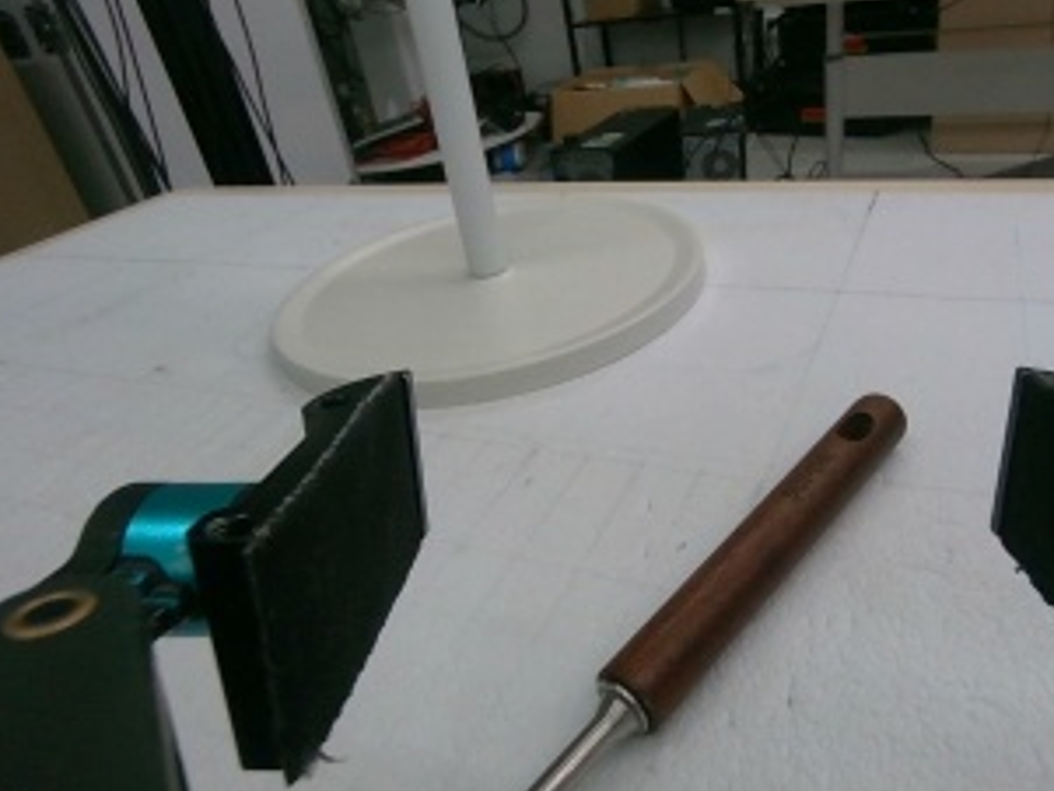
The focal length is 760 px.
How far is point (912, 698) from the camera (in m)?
0.16
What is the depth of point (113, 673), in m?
0.05
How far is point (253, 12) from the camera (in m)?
2.27
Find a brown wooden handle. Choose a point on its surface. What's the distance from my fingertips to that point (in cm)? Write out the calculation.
Where the fingertips would meet: pixel (690, 442), depth ~ 11.2 cm
Brown wooden handle: pixel (660, 666), depth ~ 16.2 cm
Ahead = object depth - fingertip depth = 16.2 - 11.2 = 5.0 cm
Right of the fingertips ~ -0.2 cm
Down from the fingertips ~ 5.2 cm
Total distance = sqrt(ahead**2 + right**2 + down**2) = sqrt(5.0**2 + (-0.2)**2 + 5.2**2) = 7.2 cm
